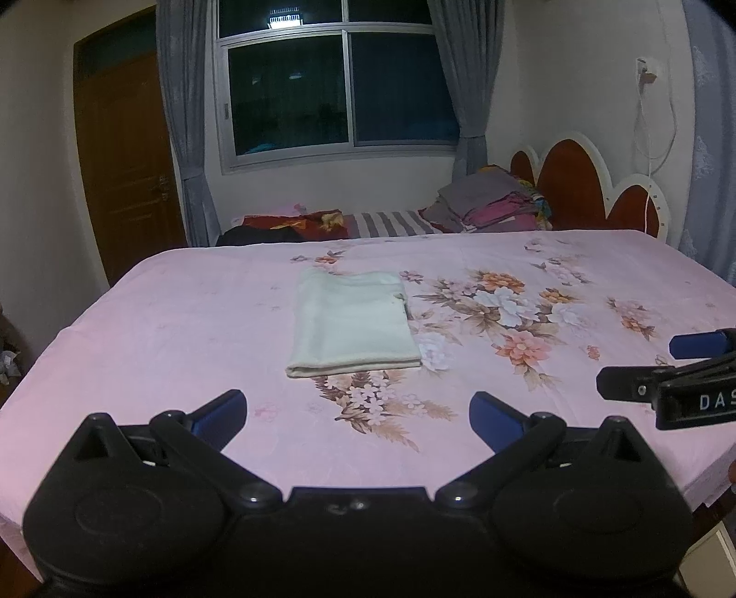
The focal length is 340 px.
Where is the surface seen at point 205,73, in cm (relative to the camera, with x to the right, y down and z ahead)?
(-104.1, -159.0, 168.7)

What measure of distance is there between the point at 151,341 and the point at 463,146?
7.364ft

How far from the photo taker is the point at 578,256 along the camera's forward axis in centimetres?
78.8

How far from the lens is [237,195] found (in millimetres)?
2139

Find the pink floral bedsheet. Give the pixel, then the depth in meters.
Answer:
(184, 322), 0.567 meters

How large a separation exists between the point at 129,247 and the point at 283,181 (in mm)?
1310

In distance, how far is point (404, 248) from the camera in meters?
0.852

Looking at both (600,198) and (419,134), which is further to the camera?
(419,134)

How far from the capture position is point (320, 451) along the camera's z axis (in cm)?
34.4

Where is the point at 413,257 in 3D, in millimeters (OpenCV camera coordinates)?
(122, -130, 796)

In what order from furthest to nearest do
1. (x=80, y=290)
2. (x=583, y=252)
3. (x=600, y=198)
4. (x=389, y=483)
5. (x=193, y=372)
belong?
1. (x=80, y=290)
2. (x=600, y=198)
3. (x=583, y=252)
4. (x=193, y=372)
5. (x=389, y=483)

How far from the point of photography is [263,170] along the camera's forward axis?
82.51 inches

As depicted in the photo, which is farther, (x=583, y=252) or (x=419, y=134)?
(x=419, y=134)

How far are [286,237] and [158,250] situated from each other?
4.512 ft

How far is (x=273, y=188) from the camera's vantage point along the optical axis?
2.160 metres

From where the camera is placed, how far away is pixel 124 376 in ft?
1.426

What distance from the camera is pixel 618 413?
0.341m

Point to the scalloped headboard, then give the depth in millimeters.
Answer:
(580, 184), 1451 millimeters

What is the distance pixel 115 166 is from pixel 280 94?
1315mm
